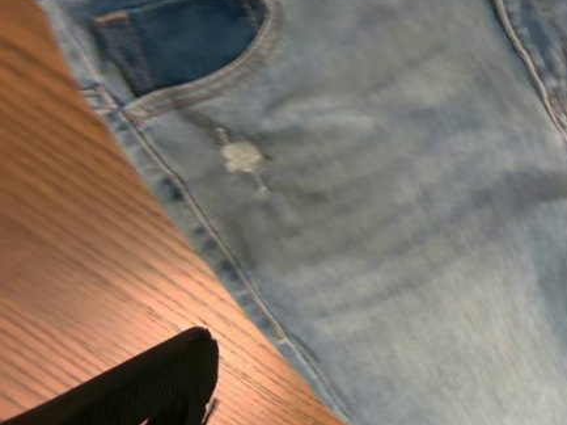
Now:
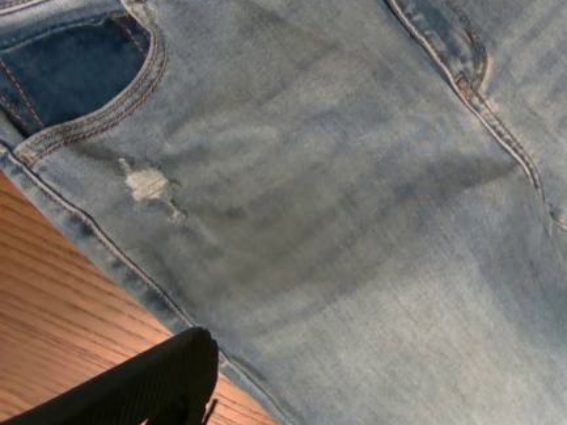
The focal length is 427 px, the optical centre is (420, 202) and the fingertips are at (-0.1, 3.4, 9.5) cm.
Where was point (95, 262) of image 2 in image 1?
[177, 226]
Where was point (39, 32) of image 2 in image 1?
out of view
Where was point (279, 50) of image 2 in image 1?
[392, 44]
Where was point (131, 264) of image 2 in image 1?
[213, 233]
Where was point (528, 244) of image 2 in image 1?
out of view
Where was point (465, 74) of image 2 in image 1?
[557, 91]
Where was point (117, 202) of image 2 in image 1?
[210, 171]
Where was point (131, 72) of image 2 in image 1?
[241, 46]
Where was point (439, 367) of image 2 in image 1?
[483, 371]
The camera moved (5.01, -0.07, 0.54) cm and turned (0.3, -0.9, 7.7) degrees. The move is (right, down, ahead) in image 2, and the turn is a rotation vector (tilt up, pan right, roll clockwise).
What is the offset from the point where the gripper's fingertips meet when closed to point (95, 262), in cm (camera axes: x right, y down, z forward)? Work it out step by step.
In image 1: (177, 226)
Lens distortion: small
With the camera's turn undone = (177, 226) rotated by (-0.3, 0.9, -7.7) degrees = (191, 260)
Disparity in x = 191 − 95 = 96 px
Pixels from centre = 191 − 420 = -229 px
Depth = (focal length × move right − pixels from centre × move ahead) / disparity = (427 × 5.01 − (-229) × 0.54) / 96 = (2139.27 − (-123.66)) / 96 = 2262.93 / 96 = 23.6 cm
Right of the camera ≈ -18.2 cm
Down from the camera ≈ 3.4 cm
Offset = (right, down, depth) − fingertips = (-18.2, 3.4, 23.6) − (-0.1, 3.4, 9.5) = (-18.1, 0.0, 14.1) cm
Between the fingers? no
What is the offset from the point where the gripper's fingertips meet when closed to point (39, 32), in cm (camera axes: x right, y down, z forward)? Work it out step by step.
In image 1: out of view, so can't triangulate
Depth by eye ≈ 20.4 cm
Right of the camera ≈ -18.4 cm
Down from the camera ≈ -8.2 cm
Offset = (right, down, depth) − fingertips = (-18.4, -8.2, 20.4) − (-0.1, 3.4, 9.5) = (-18.3, -11.6, 10.9) cm
Between the fingers? no
